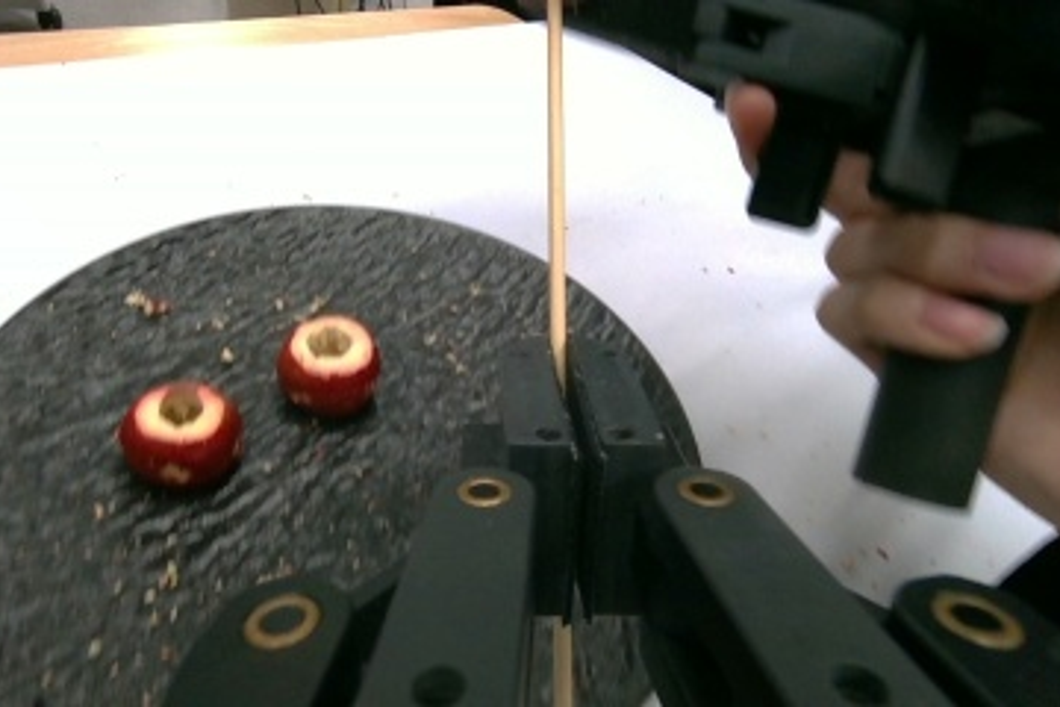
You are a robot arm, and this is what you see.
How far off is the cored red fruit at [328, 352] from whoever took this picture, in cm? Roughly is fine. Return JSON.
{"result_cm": 20}

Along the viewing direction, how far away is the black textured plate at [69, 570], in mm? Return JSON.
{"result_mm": 145}

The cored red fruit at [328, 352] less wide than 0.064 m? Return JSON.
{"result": true}

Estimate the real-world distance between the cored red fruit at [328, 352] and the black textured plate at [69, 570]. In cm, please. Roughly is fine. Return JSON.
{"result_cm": 9}

